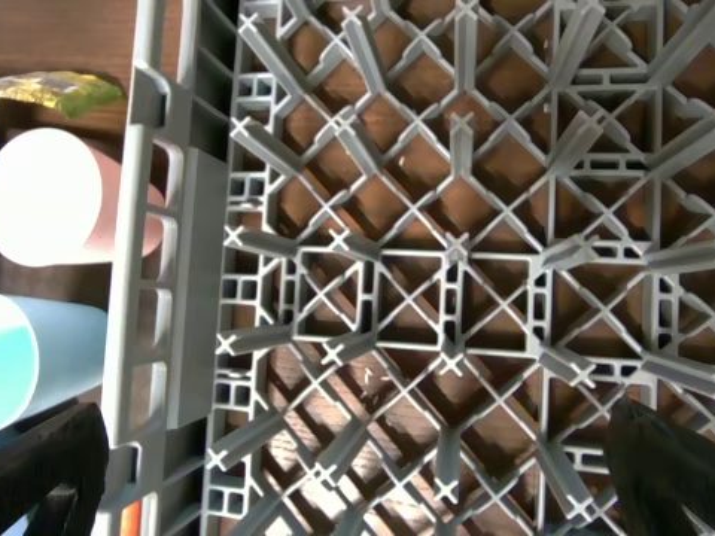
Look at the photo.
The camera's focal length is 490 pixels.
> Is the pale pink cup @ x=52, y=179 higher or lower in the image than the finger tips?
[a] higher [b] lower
a
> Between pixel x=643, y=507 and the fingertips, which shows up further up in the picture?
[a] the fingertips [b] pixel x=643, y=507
a
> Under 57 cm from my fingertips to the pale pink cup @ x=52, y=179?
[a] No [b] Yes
b
